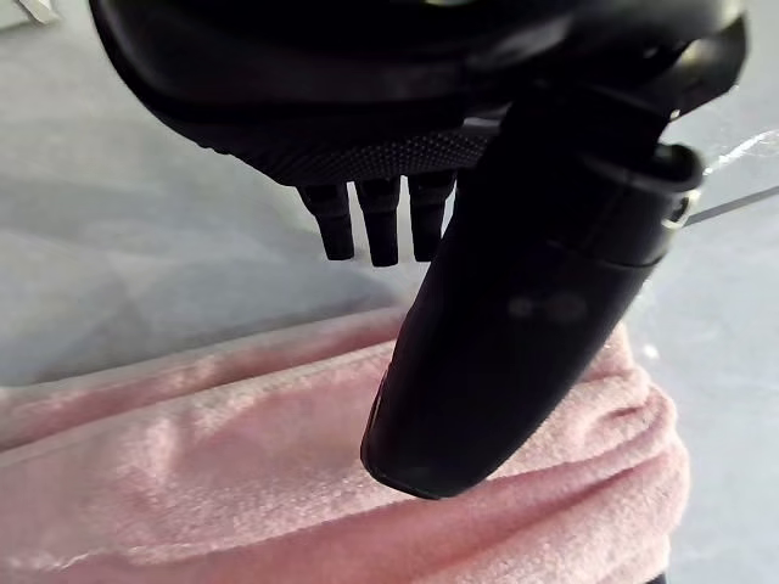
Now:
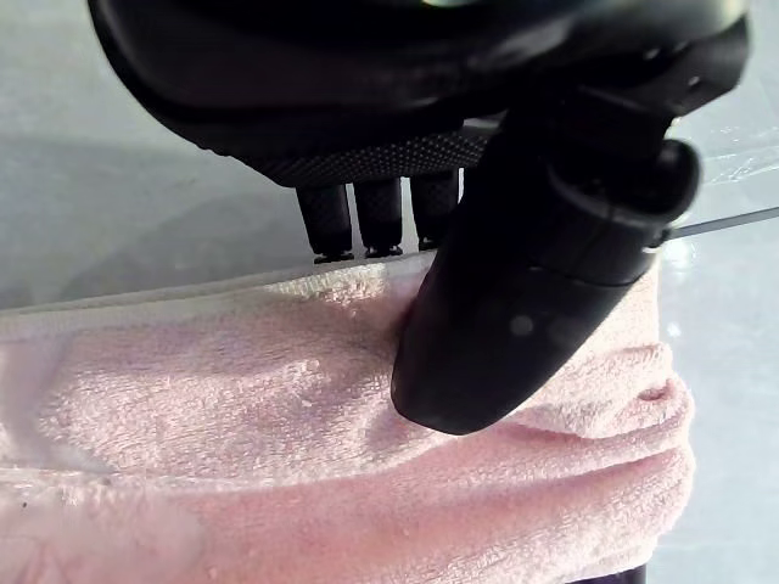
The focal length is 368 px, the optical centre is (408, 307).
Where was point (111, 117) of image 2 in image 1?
[100, 188]
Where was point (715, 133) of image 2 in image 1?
hidden
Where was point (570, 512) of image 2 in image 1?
[577, 516]
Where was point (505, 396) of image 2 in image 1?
on the gripper
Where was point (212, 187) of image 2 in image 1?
[198, 244]
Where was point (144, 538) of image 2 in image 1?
out of view
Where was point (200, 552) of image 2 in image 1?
out of view
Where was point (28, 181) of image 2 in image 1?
[17, 253]
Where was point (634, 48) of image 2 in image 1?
on the gripper
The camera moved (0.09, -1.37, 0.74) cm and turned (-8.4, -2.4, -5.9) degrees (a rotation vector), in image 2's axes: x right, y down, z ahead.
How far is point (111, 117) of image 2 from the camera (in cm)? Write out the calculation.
Match in image 1: (100, 188)
Lens distortion: small
With the camera's turn undone = (100, 188) rotated by (8.4, 2.4, 5.9) degrees = (123, 98)
Shift in y = 98 - 117 = -19 px
Pixels from centre = 98 - 307 = -209 px
Depth = (focal length × move down - pixels from centre × move ahead) / shift = (368 × (-1.37) - (-209) × 0.74) / (-19) = (-504.16 - (-154.66)) / (-19) = -349.5 / (-19) = 18.4 cm
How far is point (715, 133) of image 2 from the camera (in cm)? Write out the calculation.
Match in image 1: hidden, so can't triangulate
Depth ≈ 22.0 cm
